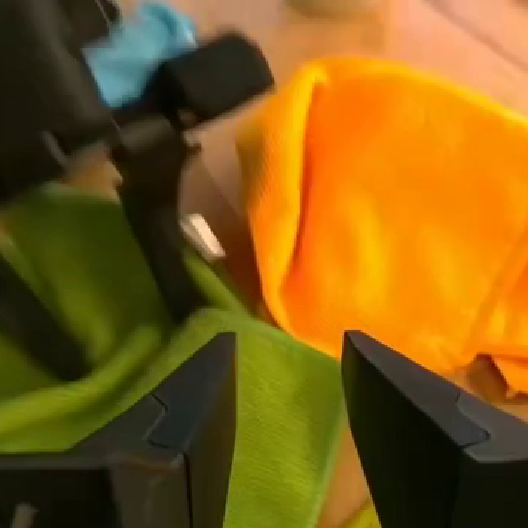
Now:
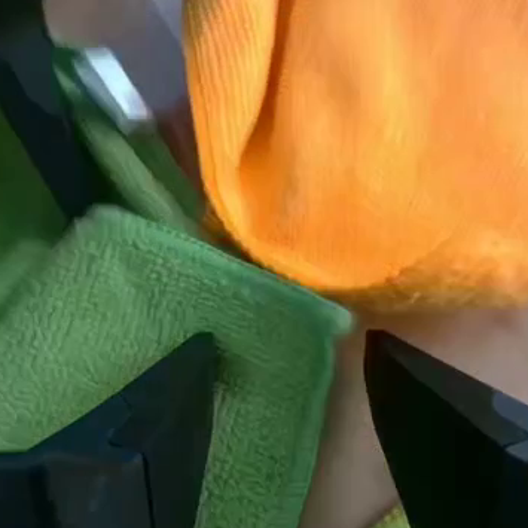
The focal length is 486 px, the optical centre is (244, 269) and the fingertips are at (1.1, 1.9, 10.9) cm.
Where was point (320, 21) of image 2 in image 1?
[328, 203]
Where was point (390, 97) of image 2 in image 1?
[371, 255]
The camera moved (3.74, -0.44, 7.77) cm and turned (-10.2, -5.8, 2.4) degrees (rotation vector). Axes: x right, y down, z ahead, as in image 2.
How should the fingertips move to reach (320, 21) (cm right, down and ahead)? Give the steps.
Match in image 1: (328, 203)
Lens distortion: small
Corrected for the turn = (328, 203) rotated by (10.2, 5.8, -2.4) degrees = (380, 104)
Disparity in y = 104 − 21 = 83 px
Pixels from centre = 104 − 269 = -165 px
Depth = (focal length × move down − pixels from centre × move ahead) ÷ disparity = (486 × (-0.44) − (-165) × 7.77) ÷ 83 = (-213.84 − (-1282.05)) ÷ 83 = 1068.21 ÷ 83 = 12.9 cm
Right of the camera = (x − centre x) × depth ÷ focal length = (320 − 244) × 12.9 ÷ 486 = 2.0 cm
Down from the camera = (y − centre y) × depth ÷ focal length = (21 − 269) × 12.9 ÷ 486 = -6.6 cm
Offset = (right, down, depth) − fingertips = (2.0, -6.6, 12.9) − (1.1, 1.9, 10.9) = (0.9, -8.5, 2.0) cm
Between the fingers? no
